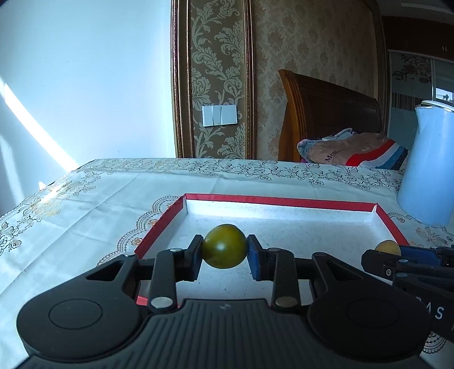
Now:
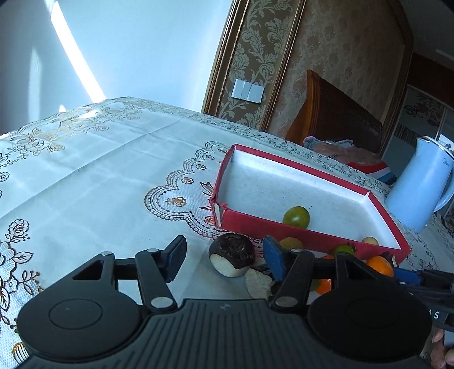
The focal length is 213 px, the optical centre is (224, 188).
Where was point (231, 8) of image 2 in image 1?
[172, 35]
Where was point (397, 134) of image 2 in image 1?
[395, 104]
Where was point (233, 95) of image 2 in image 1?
[204, 124]
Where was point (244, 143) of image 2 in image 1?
[203, 186]
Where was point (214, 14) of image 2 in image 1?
[157, 46]
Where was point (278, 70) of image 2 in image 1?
[245, 82]
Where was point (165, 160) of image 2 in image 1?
[101, 241]
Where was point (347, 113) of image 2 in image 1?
[336, 102]
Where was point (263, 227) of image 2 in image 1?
hidden
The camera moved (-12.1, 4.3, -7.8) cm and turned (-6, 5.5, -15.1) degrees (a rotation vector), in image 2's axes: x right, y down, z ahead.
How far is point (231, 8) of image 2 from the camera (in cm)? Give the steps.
In image 1: (172, 35)
Lens distortion: too large to triangulate
Estimated depth ≈ 64.9 cm
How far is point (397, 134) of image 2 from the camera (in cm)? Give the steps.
In image 1: (395, 104)
Lens distortion: too large to triangulate
Estimated depth ≈ 256.1 cm
